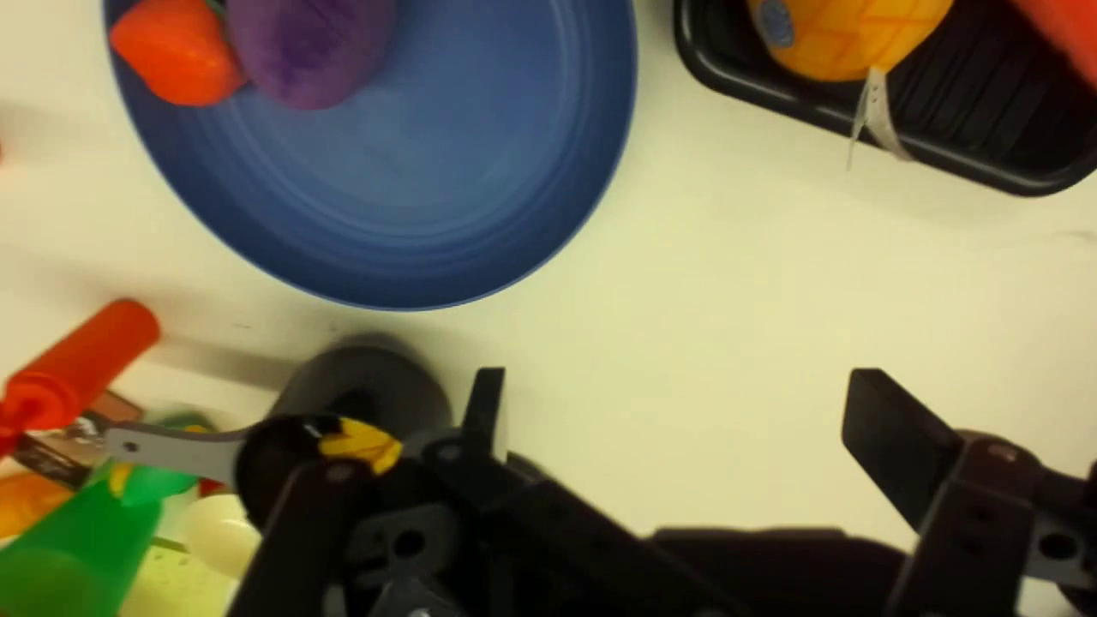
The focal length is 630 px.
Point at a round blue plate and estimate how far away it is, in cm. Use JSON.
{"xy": [401, 198], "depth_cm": 36.1}
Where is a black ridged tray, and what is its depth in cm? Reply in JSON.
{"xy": [992, 97], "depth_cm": 33.6}
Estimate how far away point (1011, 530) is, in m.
0.09
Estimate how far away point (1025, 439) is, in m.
0.44
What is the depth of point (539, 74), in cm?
33.3
